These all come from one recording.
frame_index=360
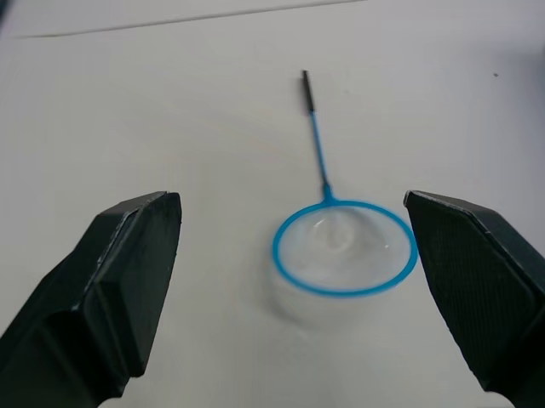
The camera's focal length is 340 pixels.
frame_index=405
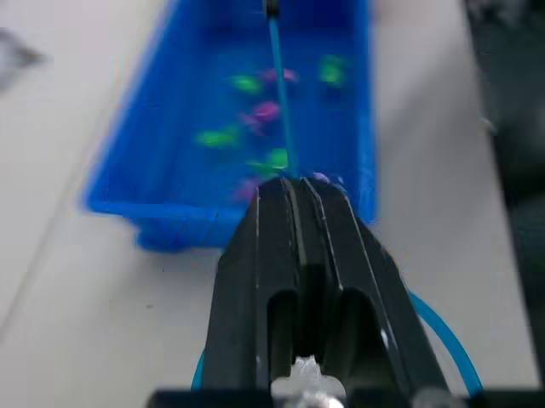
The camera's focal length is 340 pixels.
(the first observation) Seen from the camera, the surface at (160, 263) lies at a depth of 8.2cm.
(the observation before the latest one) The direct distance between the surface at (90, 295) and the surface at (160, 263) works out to 2.7cm.
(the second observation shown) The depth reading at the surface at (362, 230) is 6.8cm.
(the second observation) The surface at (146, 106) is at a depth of 28.2cm.
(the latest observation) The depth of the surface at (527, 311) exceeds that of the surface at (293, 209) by 16.5cm.
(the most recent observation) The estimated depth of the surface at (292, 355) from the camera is 6.4cm.
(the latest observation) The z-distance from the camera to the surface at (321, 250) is 6.3cm.
